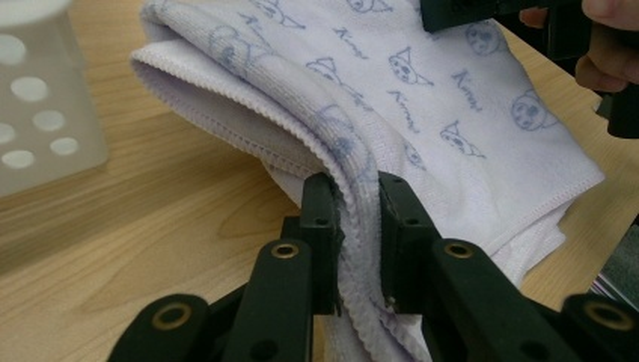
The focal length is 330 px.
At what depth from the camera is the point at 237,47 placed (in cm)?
9.7

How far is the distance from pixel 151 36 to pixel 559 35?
0.205 meters

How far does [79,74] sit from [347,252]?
0.363 feet

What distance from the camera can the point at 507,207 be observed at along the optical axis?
0.176m

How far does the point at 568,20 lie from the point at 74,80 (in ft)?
0.763

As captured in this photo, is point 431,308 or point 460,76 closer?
point 431,308

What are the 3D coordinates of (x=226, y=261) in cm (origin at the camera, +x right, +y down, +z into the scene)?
(-4.1, 3.6, 14.4)

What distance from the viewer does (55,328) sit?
117 mm

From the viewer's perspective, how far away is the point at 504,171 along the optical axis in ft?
0.610

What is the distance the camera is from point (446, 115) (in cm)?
18.9

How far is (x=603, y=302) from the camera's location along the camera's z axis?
0.056m

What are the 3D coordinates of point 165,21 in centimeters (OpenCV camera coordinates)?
(-5.2, -5.4, 10.9)

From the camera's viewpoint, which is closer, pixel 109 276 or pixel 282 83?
pixel 282 83

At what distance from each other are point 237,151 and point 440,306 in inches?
5.47

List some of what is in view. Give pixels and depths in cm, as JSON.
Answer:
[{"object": "towel", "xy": [422, 97], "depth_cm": 18.5}, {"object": "basket", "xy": [36, 113], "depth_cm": 11.5}]

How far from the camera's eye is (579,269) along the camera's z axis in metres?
0.190

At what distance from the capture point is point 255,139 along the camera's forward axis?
118 millimetres

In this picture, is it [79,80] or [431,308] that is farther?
[79,80]
